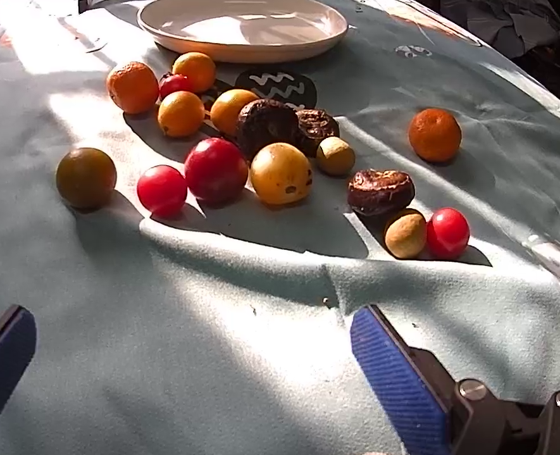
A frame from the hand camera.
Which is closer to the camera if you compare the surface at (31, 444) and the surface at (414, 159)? surface at (31, 444)
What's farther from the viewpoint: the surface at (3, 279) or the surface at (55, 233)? surface at (55, 233)
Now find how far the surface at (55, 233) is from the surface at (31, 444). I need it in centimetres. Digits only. 13.1
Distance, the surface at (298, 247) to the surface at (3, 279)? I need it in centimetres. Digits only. 17.3
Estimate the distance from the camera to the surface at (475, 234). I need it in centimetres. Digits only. 24.4
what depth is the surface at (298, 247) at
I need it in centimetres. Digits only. 22.6
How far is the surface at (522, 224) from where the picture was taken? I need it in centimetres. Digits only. 25.8
